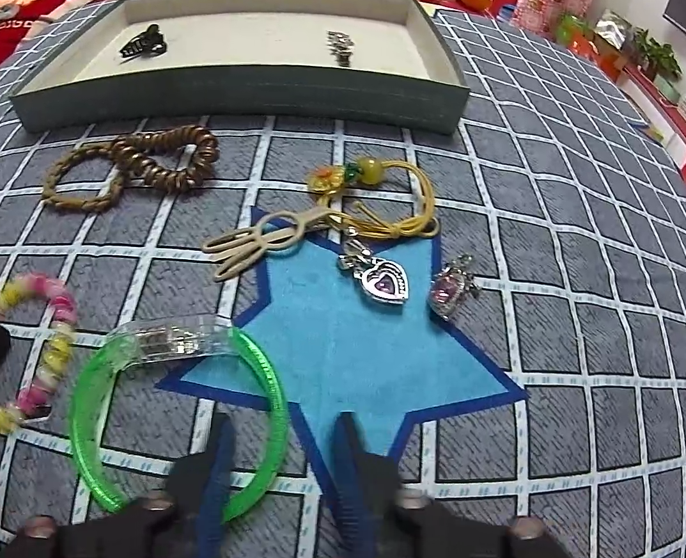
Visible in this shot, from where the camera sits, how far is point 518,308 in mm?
162

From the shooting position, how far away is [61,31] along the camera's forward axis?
1.057 ft

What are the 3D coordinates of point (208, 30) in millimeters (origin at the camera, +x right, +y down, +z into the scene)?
(-107, -224, 283)

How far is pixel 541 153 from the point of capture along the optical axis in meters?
0.23

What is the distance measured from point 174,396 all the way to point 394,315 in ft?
0.28

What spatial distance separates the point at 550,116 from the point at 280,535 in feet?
1.10

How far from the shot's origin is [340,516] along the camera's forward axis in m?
0.11

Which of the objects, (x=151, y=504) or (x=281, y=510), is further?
(x=281, y=510)

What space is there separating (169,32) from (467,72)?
10.22 inches

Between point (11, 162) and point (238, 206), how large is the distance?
0.562ft

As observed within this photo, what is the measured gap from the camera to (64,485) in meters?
0.10

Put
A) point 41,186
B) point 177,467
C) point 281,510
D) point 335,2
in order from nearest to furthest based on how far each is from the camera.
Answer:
point 177,467, point 281,510, point 41,186, point 335,2

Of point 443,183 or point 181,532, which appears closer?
point 181,532

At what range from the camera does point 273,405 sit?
12.0 cm

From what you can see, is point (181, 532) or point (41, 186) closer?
point (181, 532)

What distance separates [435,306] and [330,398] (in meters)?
0.05

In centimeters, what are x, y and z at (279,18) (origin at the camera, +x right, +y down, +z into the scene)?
(-4.8, -24.5, 30.7)

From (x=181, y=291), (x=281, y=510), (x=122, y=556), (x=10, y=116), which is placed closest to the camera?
(x=122, y=556)

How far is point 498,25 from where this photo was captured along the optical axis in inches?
15.80

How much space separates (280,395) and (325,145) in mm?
136

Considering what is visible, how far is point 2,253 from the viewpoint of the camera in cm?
14.4

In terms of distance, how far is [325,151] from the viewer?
200mm

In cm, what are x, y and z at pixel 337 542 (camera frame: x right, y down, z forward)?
(0.1, 8.2, 10.4)
